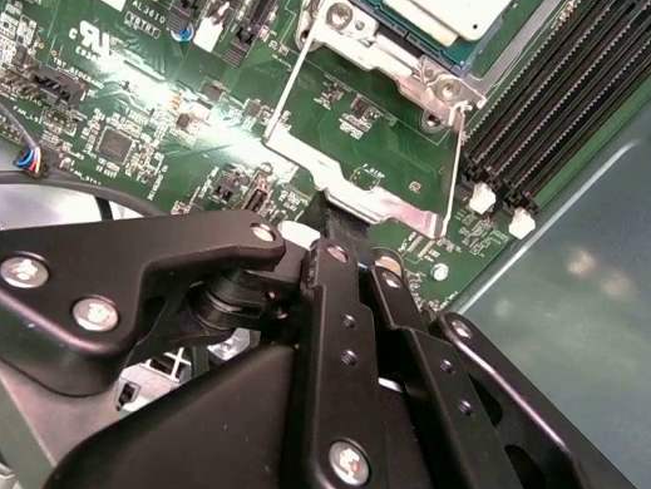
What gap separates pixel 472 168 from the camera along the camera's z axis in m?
0.193

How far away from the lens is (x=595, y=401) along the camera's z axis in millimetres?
255

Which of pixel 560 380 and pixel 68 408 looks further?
pixel 560 380

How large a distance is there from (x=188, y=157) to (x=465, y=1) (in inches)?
4.51

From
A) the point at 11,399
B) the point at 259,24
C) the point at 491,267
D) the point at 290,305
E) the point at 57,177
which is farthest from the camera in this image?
the point at 491,267

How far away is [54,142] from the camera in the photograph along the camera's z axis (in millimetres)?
192

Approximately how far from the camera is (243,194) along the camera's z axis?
0.204m

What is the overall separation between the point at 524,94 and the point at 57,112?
0.177 metres

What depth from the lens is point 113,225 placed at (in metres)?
0.089

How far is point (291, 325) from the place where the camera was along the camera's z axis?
0.350 feet

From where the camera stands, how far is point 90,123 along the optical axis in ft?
0.618

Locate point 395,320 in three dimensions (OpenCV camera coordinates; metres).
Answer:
(0.016, 0.017, 0.112)

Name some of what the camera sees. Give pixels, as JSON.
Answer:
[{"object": "cpu cover", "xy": [369, 194]}]

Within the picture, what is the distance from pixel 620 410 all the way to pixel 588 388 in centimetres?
3.1

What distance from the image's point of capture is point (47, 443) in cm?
5.9

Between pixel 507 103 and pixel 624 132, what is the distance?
1.86 inches

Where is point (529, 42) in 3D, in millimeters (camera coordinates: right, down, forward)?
(71, -71, 177)

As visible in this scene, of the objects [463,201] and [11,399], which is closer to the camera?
[11,399]
